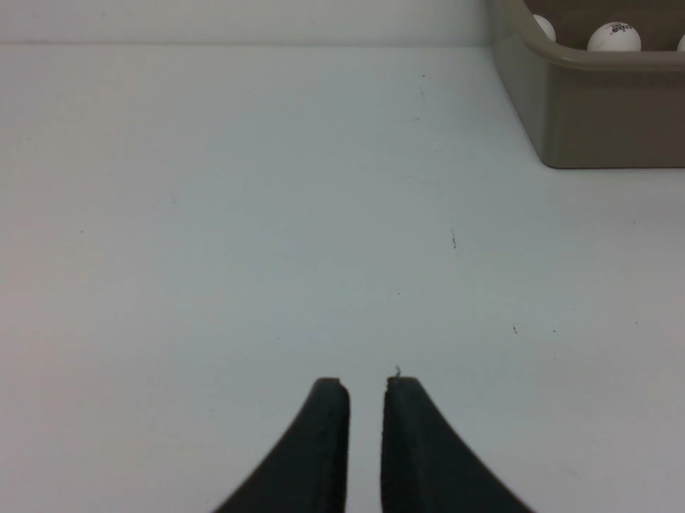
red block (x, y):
no red block in view
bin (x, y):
column 666, row 114
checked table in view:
no
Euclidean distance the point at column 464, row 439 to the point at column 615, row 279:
13.7 centimetres
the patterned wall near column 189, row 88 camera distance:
not found
